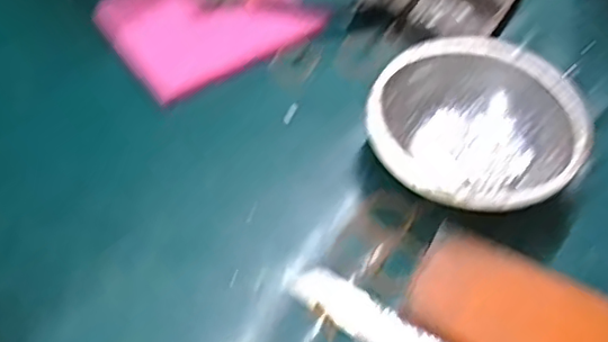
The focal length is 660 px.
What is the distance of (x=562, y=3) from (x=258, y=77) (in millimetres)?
250

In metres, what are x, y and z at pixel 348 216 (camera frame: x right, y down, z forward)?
(0.027, 0.028, 0.404)

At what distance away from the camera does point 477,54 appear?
441mm

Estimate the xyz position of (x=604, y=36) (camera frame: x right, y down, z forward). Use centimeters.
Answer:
(22.1, -9.9, 49.7)

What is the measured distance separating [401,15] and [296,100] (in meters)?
0.11

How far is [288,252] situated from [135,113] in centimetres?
15.2

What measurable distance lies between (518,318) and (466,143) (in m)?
0.13

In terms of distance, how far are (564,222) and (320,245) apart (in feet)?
0.50

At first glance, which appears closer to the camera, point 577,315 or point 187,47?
point 577,315

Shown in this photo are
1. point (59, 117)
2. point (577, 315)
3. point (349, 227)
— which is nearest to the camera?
point (577, 315)

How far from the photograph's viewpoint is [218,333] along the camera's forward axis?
35.8cm

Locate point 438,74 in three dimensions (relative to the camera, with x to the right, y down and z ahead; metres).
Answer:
(0.089, -0.064, 0.443)

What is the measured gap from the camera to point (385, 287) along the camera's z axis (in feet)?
1.24

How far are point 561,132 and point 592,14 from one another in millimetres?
151

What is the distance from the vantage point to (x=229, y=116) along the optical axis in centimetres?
45.3

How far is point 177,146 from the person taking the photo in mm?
437

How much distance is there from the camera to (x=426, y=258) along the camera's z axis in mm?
374

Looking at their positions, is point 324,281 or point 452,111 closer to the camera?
point 324,281

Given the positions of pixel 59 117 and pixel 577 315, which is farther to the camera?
pixel 59 117

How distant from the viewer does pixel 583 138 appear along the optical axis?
39.4cm

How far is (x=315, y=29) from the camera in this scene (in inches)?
19.46

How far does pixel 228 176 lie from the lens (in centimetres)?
42.4

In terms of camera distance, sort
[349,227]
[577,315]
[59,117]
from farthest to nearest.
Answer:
[59,117]
[349,227]
[577,315]
